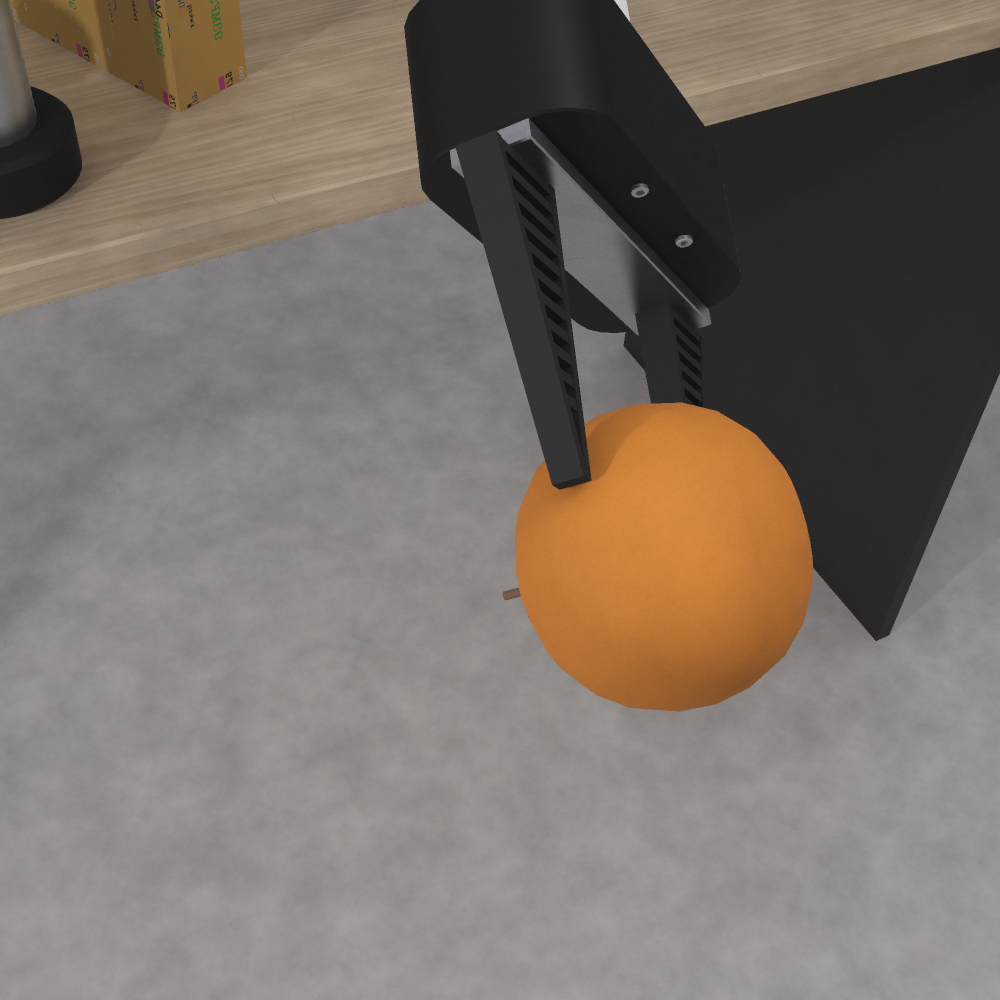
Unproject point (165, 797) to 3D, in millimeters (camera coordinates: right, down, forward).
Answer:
(-352, 313, 1439)

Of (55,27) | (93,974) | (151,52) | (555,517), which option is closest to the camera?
(555,517)

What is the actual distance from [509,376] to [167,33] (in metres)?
1.119

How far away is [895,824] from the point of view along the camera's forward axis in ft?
4.773

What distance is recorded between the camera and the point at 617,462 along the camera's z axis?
0.331m

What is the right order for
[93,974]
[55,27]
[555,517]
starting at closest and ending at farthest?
[555,517] < [55,27] < [93,974]

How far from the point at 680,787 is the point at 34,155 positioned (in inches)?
38.85

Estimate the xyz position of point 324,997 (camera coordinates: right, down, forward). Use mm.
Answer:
(-167, 474, 1303)

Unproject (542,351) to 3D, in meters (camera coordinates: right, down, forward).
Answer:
(0.010, -0.036, 0.328)

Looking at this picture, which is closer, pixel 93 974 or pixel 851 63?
pixel 851 63

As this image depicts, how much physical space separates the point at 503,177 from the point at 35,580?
1419 millimetres

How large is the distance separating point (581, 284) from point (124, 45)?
54.8 centimetres

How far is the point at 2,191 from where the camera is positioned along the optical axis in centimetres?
75.0

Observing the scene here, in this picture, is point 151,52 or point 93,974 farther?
point 93,974

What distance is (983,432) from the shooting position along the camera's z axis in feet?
6.123

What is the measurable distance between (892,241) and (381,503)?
0.705 metres

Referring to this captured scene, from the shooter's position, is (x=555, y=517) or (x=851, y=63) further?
(x=851, y=63)

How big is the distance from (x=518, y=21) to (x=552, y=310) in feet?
0.247

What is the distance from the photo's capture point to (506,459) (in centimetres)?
179.3

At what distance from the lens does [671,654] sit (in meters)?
0.327

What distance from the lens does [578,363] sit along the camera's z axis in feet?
6.316

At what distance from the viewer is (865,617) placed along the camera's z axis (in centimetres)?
162.2

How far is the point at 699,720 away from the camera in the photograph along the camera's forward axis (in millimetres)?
1532
